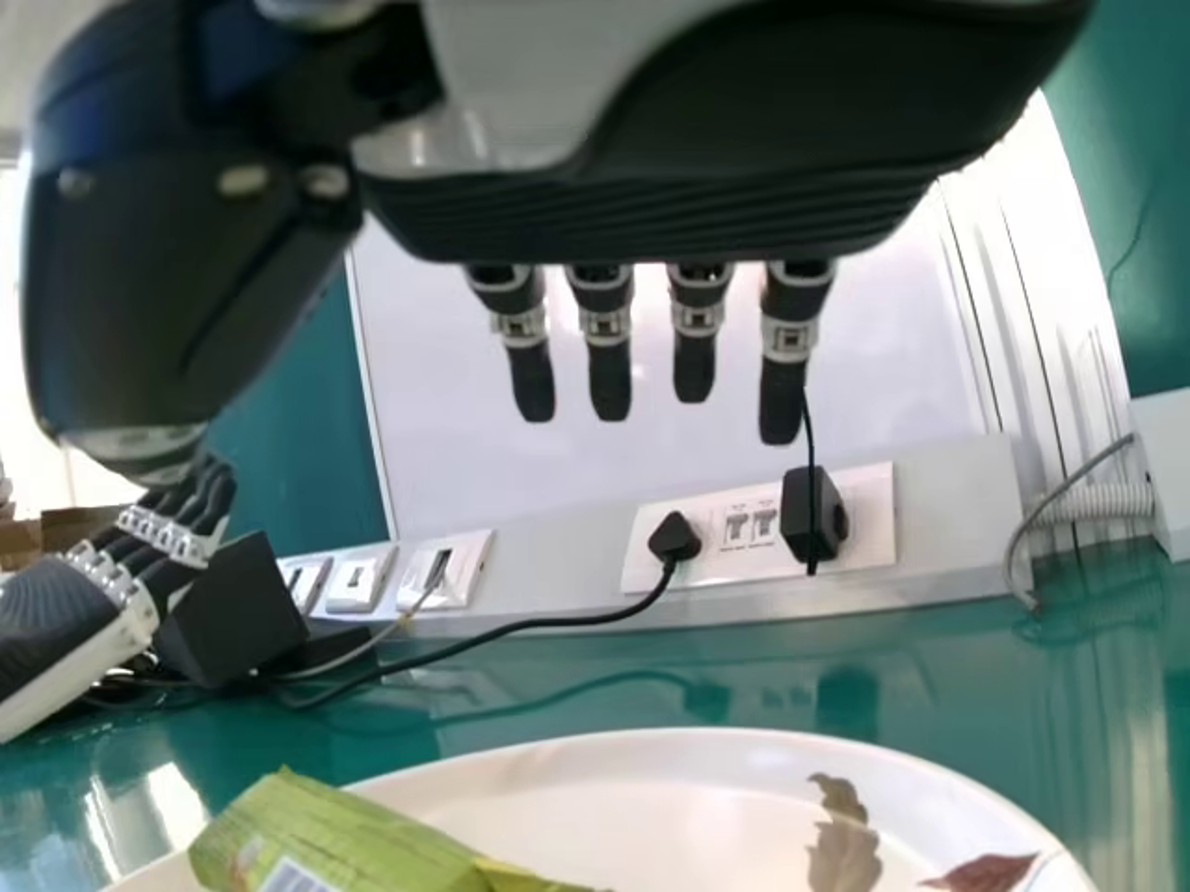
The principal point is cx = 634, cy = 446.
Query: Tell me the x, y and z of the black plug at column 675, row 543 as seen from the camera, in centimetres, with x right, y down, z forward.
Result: [3.2, 7.4, 53.1]
